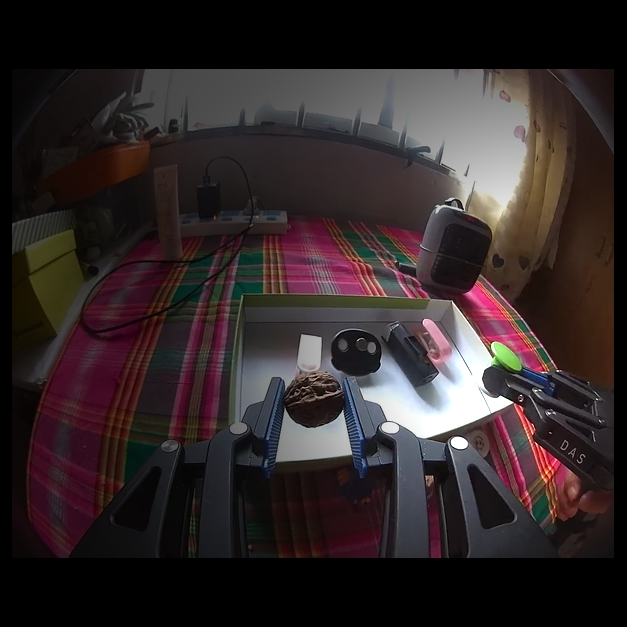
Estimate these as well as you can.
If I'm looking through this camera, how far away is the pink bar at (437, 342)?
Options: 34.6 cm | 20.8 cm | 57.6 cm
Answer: 20.8 cm
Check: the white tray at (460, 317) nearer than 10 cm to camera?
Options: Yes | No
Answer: No
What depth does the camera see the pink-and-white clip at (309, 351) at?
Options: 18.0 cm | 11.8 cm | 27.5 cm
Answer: 18.0 cm
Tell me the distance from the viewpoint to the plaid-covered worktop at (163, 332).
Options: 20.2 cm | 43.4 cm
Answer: 20.2 cm
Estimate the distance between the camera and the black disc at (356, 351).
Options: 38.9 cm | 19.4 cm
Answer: 19.4 cm
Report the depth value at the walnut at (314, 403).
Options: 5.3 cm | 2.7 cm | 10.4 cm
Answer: 10.4 cm
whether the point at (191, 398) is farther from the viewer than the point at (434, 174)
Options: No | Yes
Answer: No
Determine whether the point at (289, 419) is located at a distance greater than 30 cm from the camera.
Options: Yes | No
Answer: No
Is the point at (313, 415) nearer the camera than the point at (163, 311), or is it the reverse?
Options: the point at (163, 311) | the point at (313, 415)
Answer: the point at (313, 415)
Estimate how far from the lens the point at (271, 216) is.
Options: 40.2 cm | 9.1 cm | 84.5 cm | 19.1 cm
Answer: 40.2 cm
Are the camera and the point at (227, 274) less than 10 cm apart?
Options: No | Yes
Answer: No
